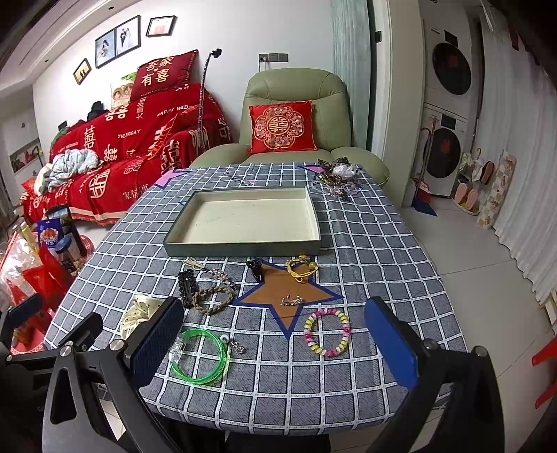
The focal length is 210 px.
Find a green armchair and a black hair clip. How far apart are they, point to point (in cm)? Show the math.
Green armchair: at (320, 87), depth: about 120.3 cm
Black hair clip: at (254, 265), depth: about 33.6 cm
Offset in the image plane: about 115.6 cm
Depth offset = 120.3 - 33.6 = 86.7 cm
Straight-line distance = sqrt(offset in the image plane^2 + depth offset^2) = sqrt(115.6^2 + 86.7^2) = 144.5 cm
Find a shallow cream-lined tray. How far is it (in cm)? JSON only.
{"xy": [258, 221], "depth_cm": 45.9}
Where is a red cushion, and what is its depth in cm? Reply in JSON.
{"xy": [279, 126], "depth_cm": 117.6}
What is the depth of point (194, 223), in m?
0.463
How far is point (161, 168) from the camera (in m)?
1.110
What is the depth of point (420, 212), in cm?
148.6
